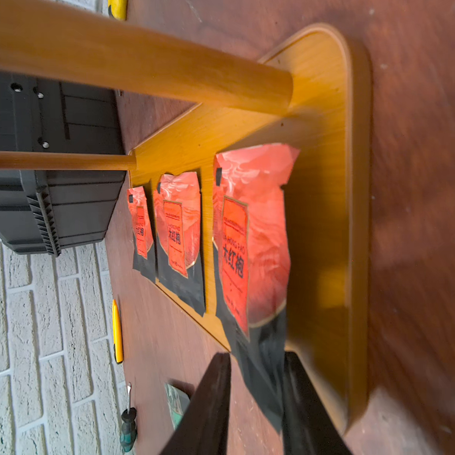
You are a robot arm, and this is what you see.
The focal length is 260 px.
Horizontal and vertical move so the jaws point at the red tea bag at pixel (x=251, y=259)?
Answer: left by 2 mm and up by 35 mm
Quick one: depth of the red tea bag at pixel (x=251, y=259)?
Answer: 93 mm
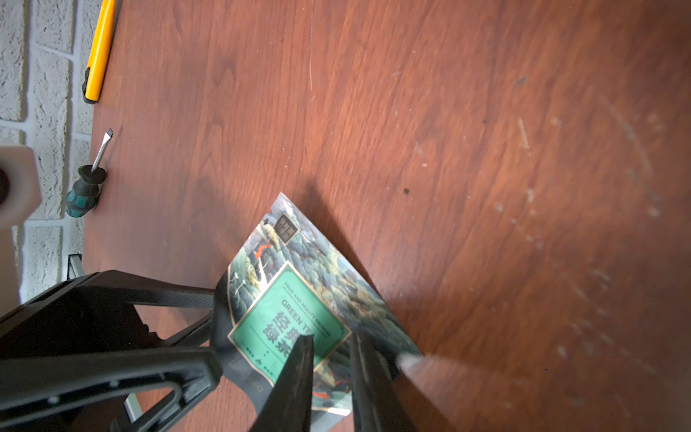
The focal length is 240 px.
Horizontal and vertical move so the jaws point at the yellow knife?
Answer: left by 298 mm and up by 117 mm
Quick one: depth of the teal screwdriver?
Answer: 327 mm
